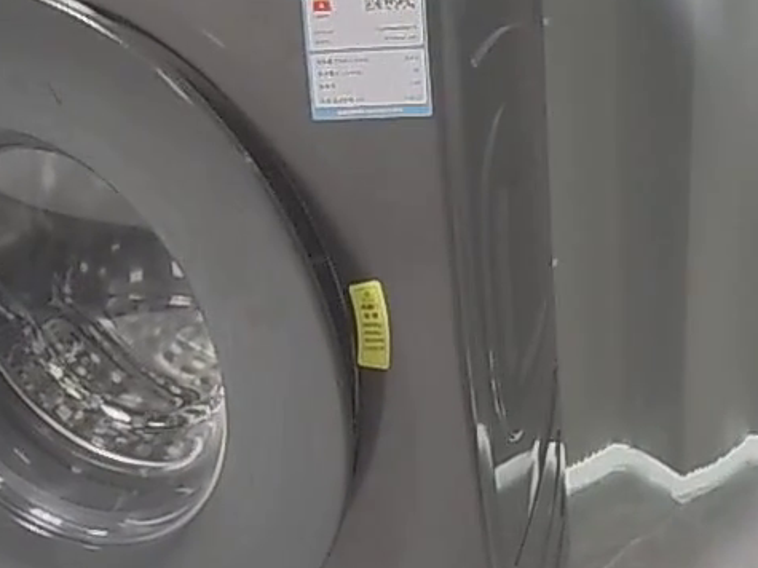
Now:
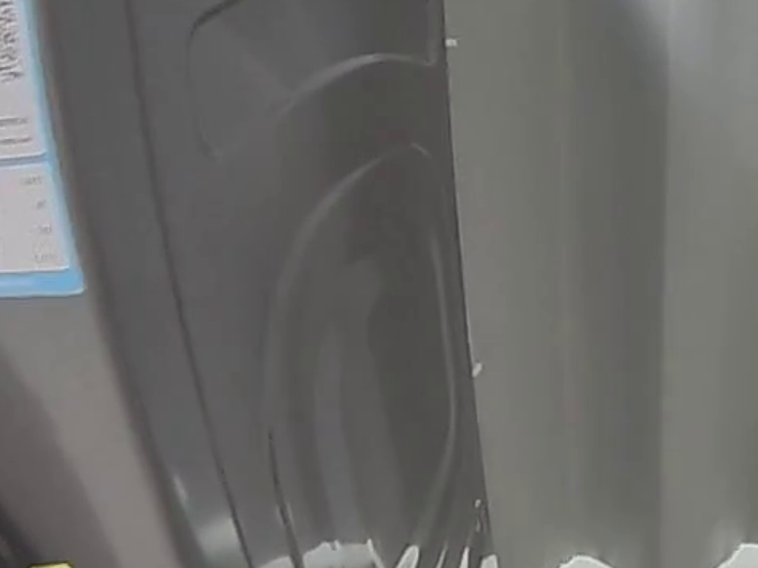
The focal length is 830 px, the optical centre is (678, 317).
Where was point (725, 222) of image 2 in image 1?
[736, 161]
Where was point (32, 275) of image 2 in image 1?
[404, 106]
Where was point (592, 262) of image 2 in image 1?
[634, 193]
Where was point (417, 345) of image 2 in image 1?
[530, 221]
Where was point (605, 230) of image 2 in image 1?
[644, 167]
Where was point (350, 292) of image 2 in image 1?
[508, 166]
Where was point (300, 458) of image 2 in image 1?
[492, 250]
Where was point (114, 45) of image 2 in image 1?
out of view
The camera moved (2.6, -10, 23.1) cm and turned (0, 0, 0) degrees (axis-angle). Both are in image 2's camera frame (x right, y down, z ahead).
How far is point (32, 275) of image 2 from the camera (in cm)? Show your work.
In image 1: (404, 106)
Lens distortion: too large to triangulate
Depth by eye ≈ 18.6 cm
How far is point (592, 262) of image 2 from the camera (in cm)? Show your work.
In image 1: (634, 193)
Lens distortion: small
Corrected for the turn = (634, 193) rotated by (0, 0, 0) degrees = (634, 193)
Parallax in y = 193 - 262 = -69 px
Pixels from centre = 193 - 317 = -124 px
Depth = (focal length * move down - pixels from centre * move ahead) / parallax = (830 * (-10) - (-124) * 23.1) / (-69) = (-8300 - (-2864.4)) / (-69) = -5435.6 / (-69) = 78.8 cm
